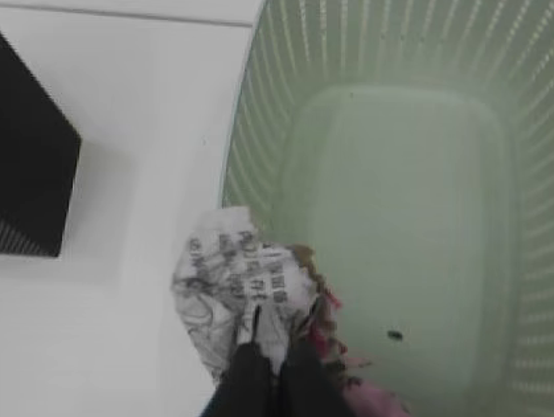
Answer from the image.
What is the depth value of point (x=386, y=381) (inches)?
12.6 inches
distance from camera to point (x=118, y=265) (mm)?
350 millimeters
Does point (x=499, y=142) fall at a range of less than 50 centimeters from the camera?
yes
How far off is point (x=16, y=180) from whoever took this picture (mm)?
305 millimeters
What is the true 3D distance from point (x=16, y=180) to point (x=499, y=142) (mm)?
248 millimeters
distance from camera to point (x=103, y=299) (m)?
0.344 meters
